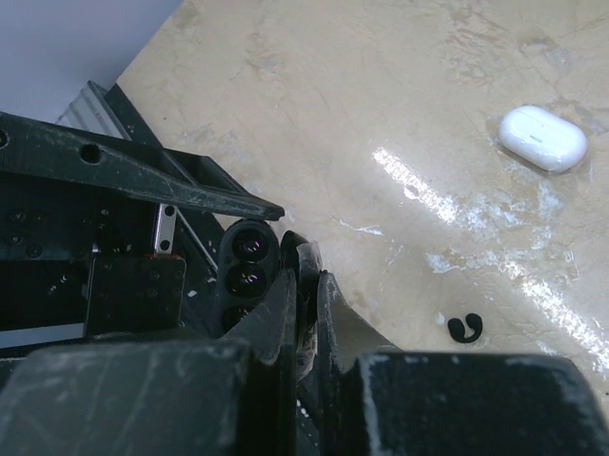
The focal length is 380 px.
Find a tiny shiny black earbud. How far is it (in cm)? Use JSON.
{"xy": [472, 318], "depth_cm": 30.0}
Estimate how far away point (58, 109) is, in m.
0.60
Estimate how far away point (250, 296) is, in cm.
13.8
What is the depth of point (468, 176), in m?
0.33
